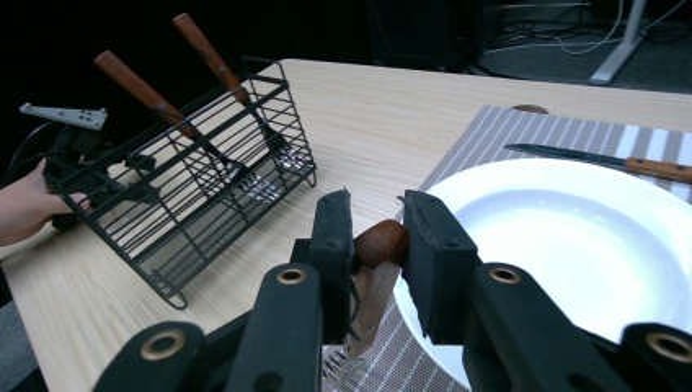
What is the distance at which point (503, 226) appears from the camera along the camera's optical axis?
0.989ft

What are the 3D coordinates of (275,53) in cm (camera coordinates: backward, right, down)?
(-157.1, -31.2, -63.2)

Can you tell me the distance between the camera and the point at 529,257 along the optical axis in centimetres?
27.8

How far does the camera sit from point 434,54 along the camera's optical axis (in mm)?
1759

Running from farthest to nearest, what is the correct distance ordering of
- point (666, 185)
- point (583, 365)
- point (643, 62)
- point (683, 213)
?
point (643, 62), point (666, 185), point (683, 213), point (583, 365)

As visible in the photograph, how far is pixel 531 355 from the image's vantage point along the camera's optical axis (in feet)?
0.16

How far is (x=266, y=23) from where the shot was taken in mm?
1492

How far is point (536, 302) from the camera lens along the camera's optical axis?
0.200 feet

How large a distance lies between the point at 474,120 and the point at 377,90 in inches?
7.09

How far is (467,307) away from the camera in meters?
0.08

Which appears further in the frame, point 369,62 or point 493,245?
point 369,62

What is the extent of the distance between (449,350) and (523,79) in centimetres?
175.1

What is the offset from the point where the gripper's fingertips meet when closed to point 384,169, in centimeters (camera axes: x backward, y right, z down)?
(-30.1, 3.6, -3.7)

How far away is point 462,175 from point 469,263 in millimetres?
260

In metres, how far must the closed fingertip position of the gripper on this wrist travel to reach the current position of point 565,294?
0.21

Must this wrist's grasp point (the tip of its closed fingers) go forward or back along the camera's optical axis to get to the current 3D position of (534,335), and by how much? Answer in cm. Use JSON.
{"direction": "back", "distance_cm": 5.9}

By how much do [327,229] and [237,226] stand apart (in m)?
0.33

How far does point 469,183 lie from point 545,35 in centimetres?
206.8

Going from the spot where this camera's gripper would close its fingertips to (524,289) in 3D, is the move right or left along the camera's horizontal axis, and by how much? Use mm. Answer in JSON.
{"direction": "right", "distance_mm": 24}

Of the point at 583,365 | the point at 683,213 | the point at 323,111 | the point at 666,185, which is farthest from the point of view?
the point at 323,111

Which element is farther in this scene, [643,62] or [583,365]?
[643,62]

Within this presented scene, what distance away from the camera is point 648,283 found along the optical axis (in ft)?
0.77

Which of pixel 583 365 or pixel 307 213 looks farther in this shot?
pixel 307 213

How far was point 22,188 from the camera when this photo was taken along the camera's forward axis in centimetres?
41.8

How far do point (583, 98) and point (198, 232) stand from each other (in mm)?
478

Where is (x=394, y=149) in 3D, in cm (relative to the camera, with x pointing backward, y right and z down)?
(-43.8, 6.0, -5.7)

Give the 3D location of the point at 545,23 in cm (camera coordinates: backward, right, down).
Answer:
(-201.7, 114.9, -98.5)
